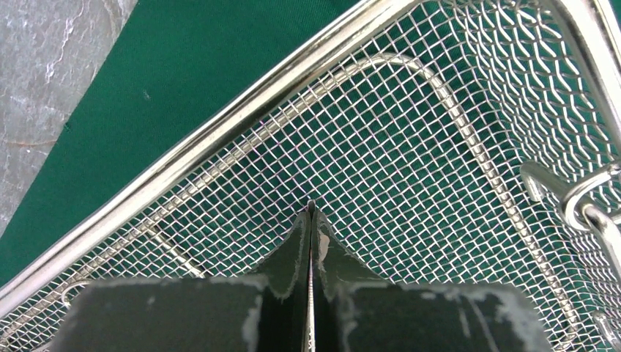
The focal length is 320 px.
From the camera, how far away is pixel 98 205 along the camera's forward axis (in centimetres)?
15.8

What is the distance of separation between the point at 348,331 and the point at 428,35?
0.120 m

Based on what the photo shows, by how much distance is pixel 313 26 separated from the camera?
0.399 ft

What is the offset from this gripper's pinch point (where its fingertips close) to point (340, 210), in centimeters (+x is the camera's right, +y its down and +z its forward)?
(1.4, -0.2, 0.5)

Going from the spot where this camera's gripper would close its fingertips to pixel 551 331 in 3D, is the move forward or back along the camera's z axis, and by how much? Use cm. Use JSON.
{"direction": "forward", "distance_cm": 3.1}

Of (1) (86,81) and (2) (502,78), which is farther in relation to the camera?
(1) (86,81)

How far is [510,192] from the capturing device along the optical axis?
0.148 meters

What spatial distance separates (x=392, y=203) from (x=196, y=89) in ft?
0.334

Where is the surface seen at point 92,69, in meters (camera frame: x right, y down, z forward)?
(-0.094, -0.045, 0.132)

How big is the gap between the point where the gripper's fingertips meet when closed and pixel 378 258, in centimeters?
4.5

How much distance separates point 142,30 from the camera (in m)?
0.124

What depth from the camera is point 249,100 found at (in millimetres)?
71

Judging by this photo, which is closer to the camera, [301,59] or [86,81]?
[301,59]

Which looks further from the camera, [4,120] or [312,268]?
[4,120]

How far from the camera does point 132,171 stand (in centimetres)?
15.0

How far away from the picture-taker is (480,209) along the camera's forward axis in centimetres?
15.0

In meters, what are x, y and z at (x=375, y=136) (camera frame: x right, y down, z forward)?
(0.026, -0.018, 0.137)

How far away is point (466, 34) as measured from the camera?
0.111 m

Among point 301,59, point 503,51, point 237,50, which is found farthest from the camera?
point 237,50

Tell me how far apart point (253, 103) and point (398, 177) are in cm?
9.3

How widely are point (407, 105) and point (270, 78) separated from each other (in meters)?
0.081

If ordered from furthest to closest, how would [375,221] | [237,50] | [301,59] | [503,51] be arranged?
[375,221] > [237,50] > [503,51] > [301,59]

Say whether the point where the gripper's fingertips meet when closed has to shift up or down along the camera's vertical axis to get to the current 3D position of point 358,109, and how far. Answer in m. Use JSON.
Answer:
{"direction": "up", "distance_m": 0.047}

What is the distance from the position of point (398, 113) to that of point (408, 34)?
3.1 cm

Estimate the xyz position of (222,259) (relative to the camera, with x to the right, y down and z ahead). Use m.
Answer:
(-0.049, 0.044, 0.167)

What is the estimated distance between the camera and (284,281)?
2.84 inches

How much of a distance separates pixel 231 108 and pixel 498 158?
0.402ft
